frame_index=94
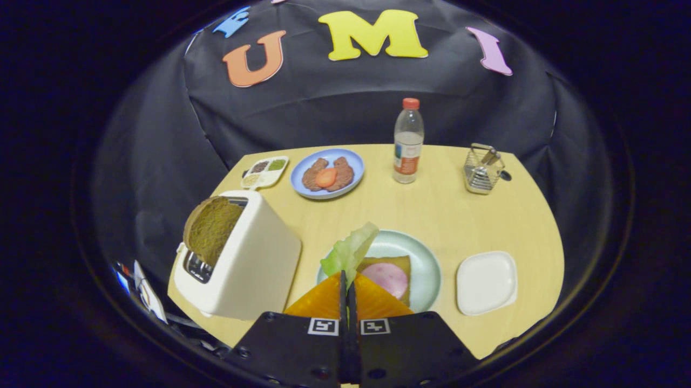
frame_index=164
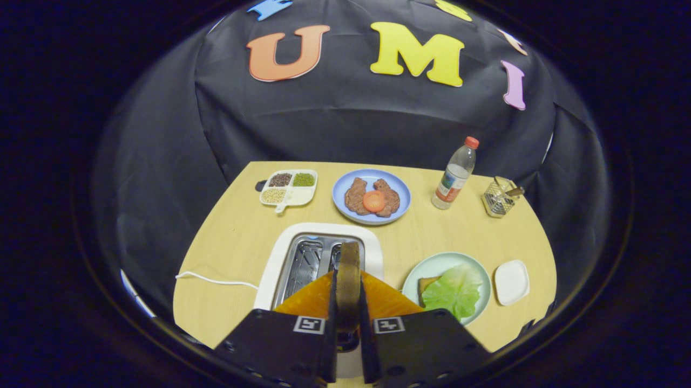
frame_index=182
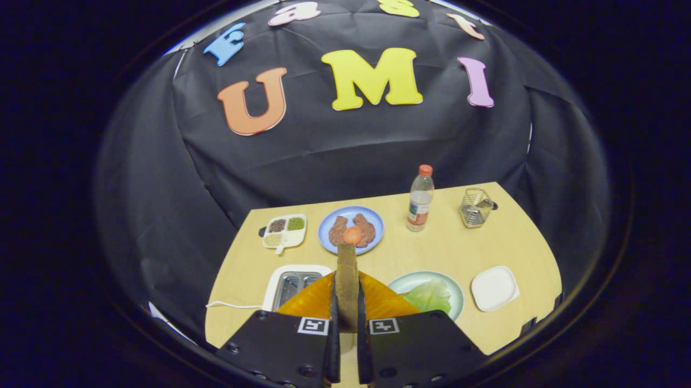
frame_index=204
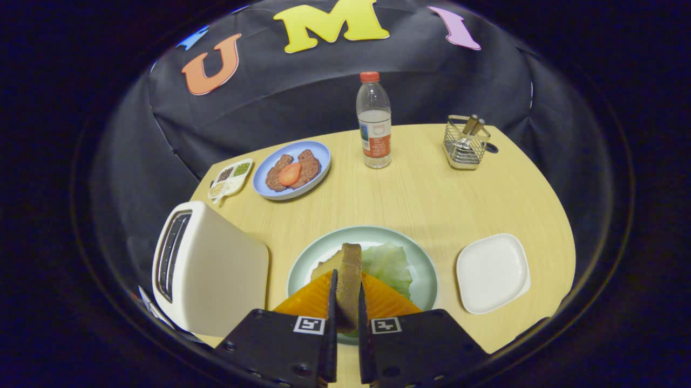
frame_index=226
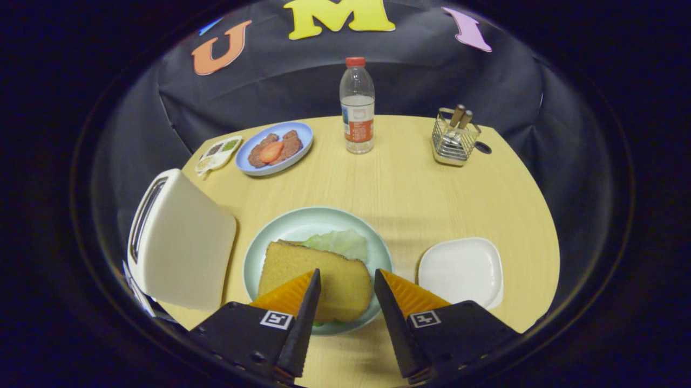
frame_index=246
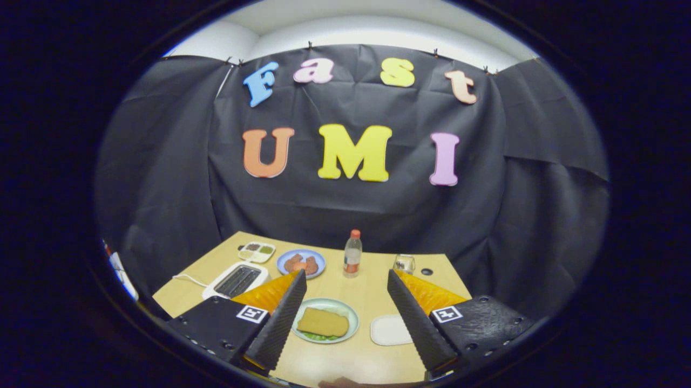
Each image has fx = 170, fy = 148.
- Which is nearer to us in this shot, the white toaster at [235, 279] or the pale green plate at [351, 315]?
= white toaster
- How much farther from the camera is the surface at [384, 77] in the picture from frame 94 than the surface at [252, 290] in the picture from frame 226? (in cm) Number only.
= 29.3
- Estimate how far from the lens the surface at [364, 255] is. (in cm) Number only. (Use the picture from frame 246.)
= 77.9
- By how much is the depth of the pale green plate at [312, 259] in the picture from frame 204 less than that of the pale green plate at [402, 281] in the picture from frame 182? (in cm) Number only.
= 10.7
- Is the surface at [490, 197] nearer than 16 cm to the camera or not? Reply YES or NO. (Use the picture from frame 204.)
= NO
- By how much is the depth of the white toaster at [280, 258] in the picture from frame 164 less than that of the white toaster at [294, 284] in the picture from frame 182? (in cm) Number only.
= 10.0
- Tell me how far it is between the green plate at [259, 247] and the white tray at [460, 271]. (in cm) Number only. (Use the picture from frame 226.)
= 29.9
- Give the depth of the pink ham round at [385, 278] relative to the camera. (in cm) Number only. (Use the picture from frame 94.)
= 23.8
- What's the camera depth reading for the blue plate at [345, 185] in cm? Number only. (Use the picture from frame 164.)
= 47.5
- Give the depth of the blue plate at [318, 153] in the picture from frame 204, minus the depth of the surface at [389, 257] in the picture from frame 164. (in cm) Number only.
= 9.0
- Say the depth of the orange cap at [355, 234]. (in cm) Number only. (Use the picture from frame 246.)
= 56.8
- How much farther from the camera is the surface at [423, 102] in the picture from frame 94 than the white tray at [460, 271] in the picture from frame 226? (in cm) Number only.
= 32.6
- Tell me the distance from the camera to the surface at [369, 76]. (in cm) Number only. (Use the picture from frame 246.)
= 72.3
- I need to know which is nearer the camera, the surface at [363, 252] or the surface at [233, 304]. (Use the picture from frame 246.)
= surface at [233, 304]
